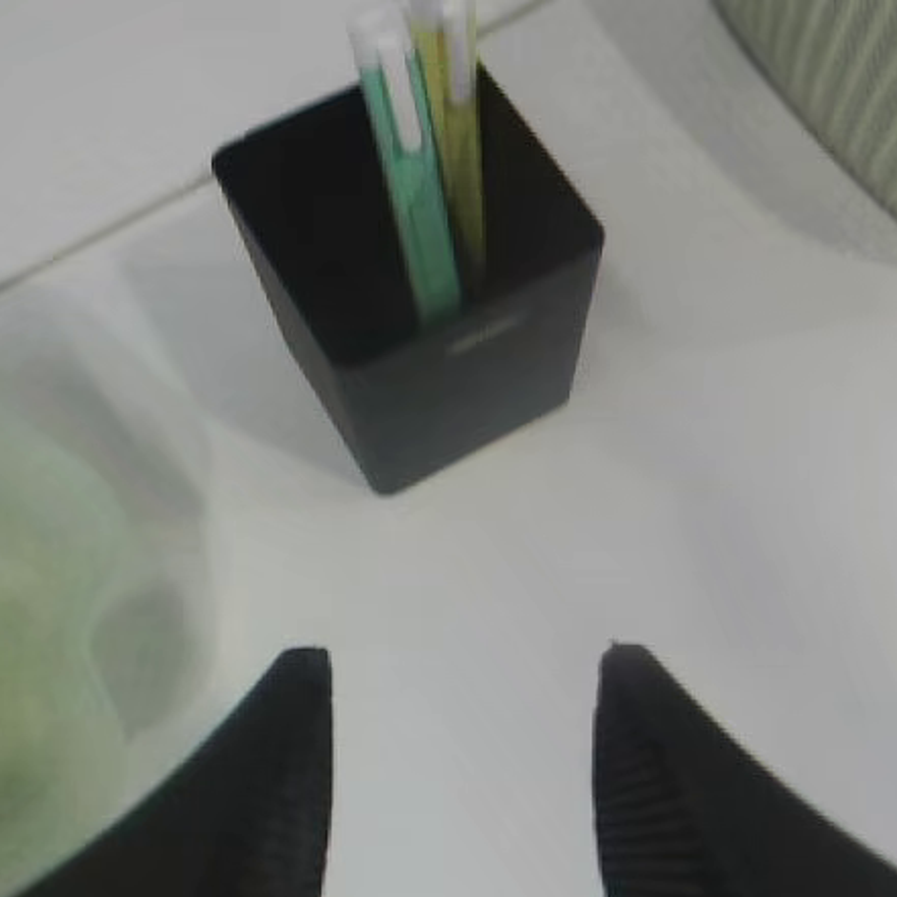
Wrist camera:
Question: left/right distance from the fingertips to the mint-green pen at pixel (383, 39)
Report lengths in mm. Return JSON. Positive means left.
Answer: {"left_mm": 18}

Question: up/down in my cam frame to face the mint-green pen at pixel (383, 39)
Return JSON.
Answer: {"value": "up"}

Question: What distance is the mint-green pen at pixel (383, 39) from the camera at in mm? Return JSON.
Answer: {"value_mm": 243}

